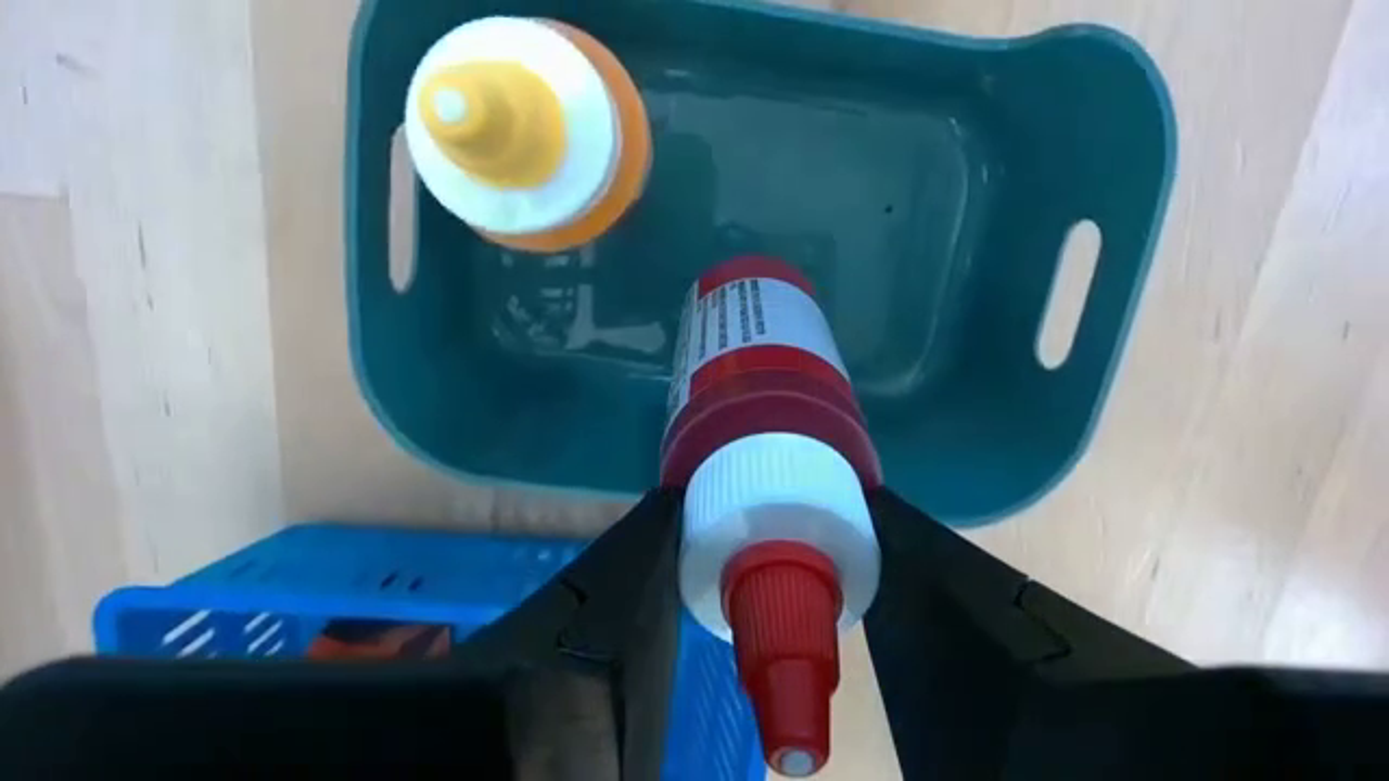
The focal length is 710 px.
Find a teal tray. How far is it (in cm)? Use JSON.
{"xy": [1129, 196], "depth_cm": 14.3}
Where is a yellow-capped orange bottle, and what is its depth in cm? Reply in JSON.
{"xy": [528, 126], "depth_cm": 8.2}
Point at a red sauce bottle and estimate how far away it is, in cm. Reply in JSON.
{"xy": [758, 380], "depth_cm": 10.5}
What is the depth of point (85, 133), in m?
0.17
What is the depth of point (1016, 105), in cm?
16.1
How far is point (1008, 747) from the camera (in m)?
0.06
